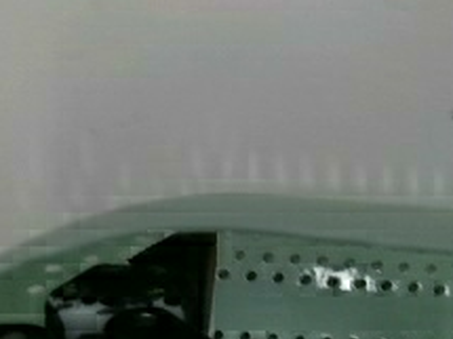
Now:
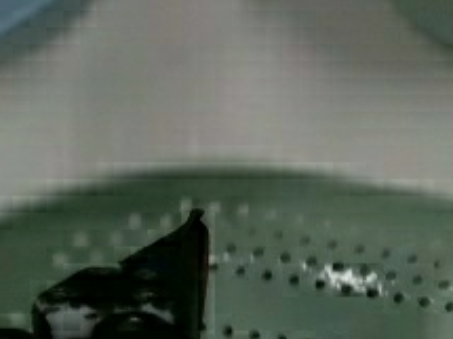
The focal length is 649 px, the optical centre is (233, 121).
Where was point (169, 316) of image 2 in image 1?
on the gripper
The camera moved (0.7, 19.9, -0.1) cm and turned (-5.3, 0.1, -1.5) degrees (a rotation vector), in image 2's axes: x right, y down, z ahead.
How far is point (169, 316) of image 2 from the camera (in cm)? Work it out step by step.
Match in image 1: it moves with the camera, so can't triangulate
Depth by eye ≈ 10.9 cm
